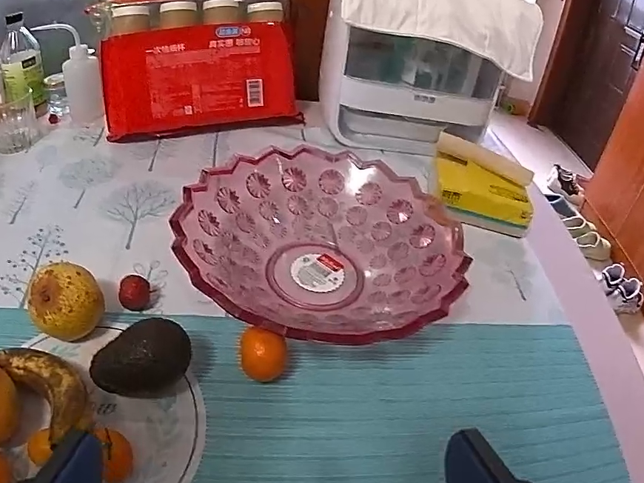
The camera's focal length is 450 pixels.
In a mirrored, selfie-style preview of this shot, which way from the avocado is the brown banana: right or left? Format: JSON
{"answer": "right"}

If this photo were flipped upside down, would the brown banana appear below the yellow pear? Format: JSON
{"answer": "no"}

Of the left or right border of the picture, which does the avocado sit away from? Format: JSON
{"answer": "right"}

